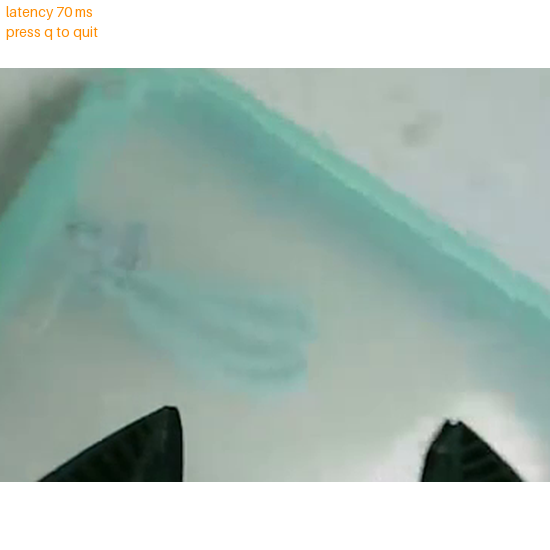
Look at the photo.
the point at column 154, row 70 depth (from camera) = 21.7 centimeters
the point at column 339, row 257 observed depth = 22.8 centimeters
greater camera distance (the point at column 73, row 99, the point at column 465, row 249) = the point at column 465, row 249
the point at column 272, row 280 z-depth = 21.7 centimeters
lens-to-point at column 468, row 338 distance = 24.0 centimeters
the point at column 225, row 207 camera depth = 21.6 centimeters
